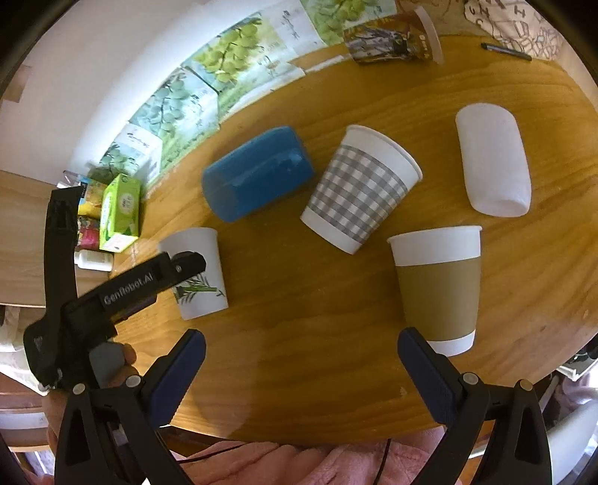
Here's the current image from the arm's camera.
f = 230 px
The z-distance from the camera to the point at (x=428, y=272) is 121 millimeters.
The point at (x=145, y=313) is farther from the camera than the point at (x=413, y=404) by 153 millimeters.
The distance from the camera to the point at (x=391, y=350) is 177 millimeters.
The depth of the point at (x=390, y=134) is 194 millimeters.
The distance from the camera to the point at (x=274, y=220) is 232 millimeters.
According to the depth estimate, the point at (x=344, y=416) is 184 millimeters from the camera.
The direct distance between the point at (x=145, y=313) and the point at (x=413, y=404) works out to 395 millimeters.
